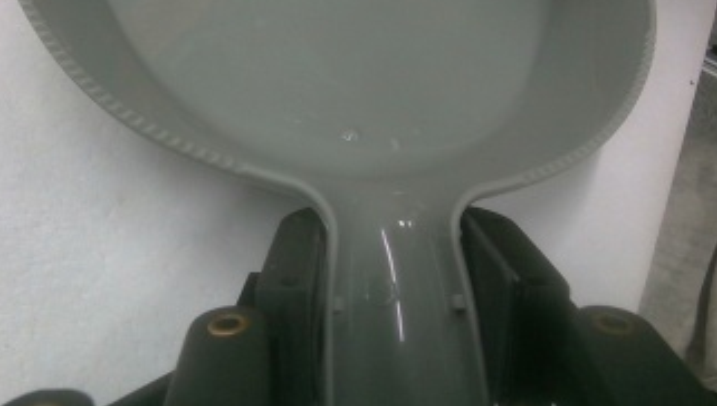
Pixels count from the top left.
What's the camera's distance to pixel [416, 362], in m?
0.082
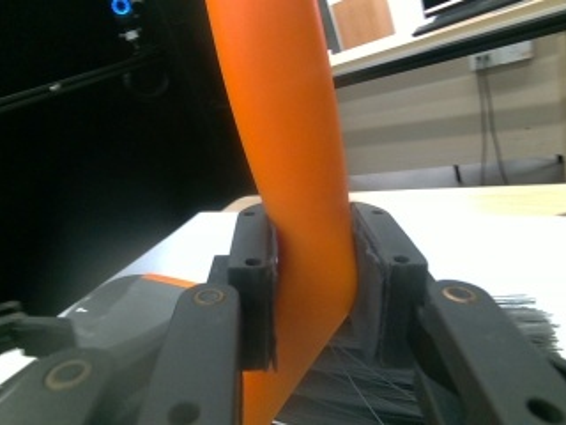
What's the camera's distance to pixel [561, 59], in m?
1.146
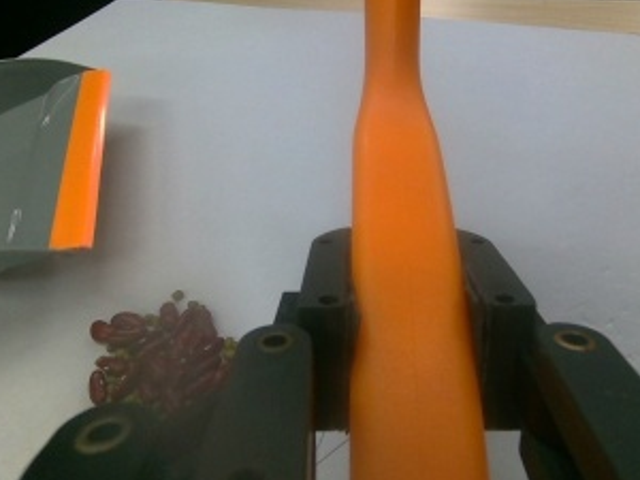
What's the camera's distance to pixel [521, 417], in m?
0.075
